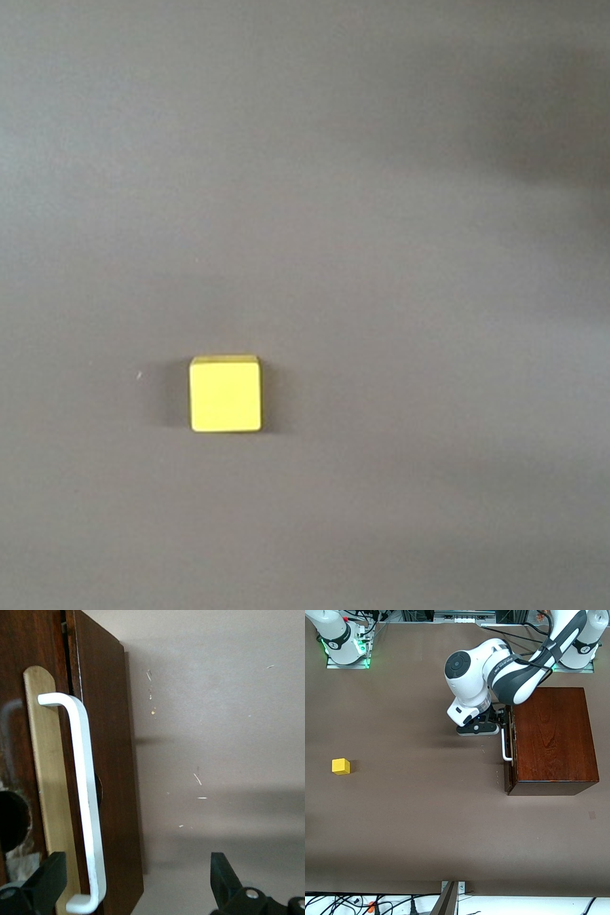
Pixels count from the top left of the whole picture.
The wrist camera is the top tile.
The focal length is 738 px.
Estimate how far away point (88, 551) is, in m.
0.599
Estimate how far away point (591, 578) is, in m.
0.596
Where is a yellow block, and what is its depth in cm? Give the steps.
Pixel: (225, 394)
Endpoints: (225, 356), (225, 432)
Size in the image = 432 - 356 = 76 px
Physical size ≈ 5.5 cm
Distance = focal length · physical size / size in the image = 738 · 5.5 / 76 = 53.4 cm
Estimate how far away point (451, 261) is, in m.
0.560
